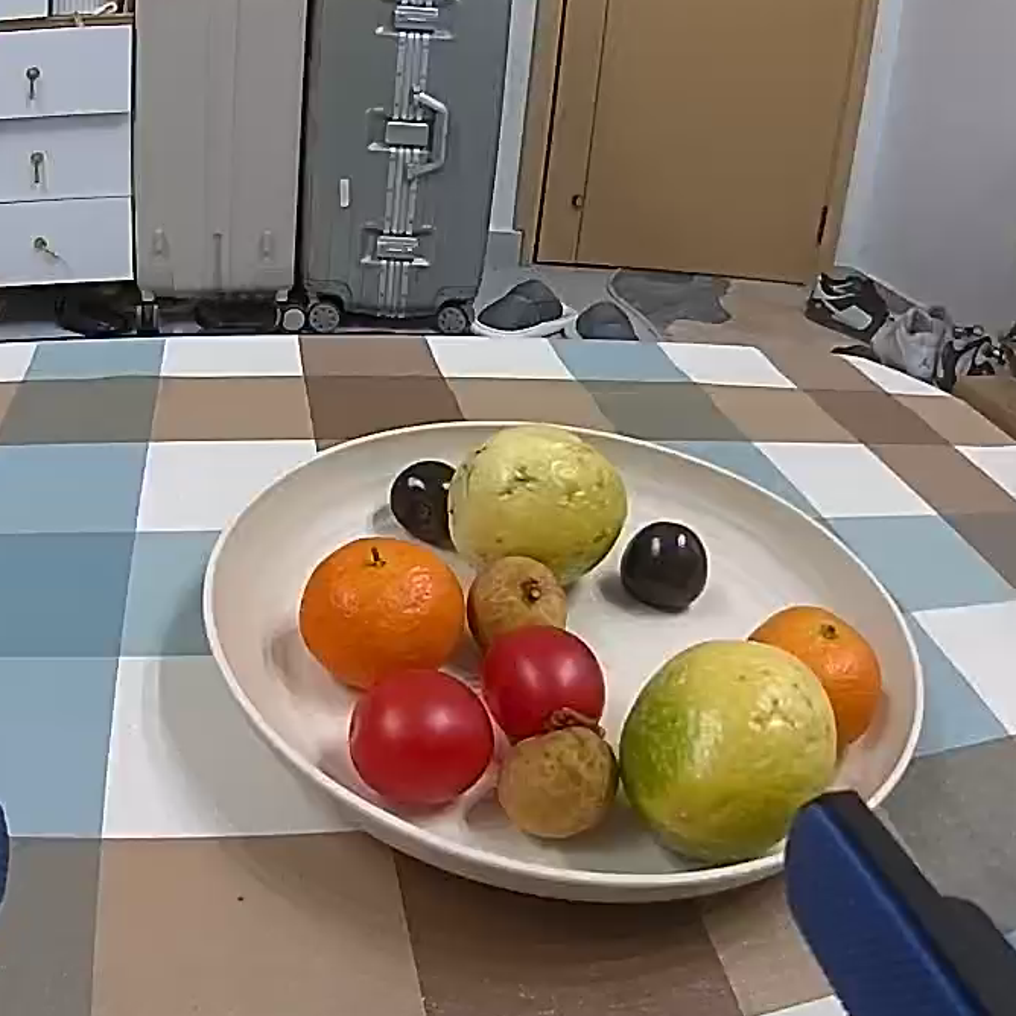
Input: If the image were mirrored left to right before planning, on which side, left or right, would the white plate at (770, 558) appear?
[A] right
[B] left
Output: [B] left
Input: Imagine arms parked at each side of the frame. Which arm, right or left, would need to stretch more to reach the white plate at (770, 558)?
[A] left
[B] right
Output: [A] left
